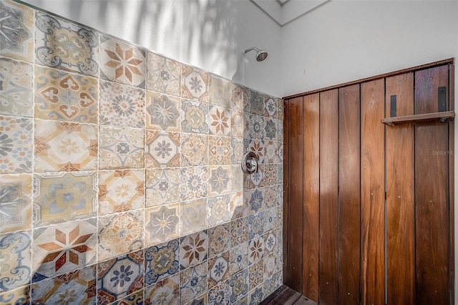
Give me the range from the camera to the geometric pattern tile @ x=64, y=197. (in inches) ~27.5 inches.
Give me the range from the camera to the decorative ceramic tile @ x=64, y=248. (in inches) ~27.6 inches.
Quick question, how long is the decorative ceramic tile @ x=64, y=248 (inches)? ~8.4 inches.
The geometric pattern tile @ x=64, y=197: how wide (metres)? ~0.191 metres.
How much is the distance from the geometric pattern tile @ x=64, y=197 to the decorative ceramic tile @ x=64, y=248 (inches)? ~5.9 inches.
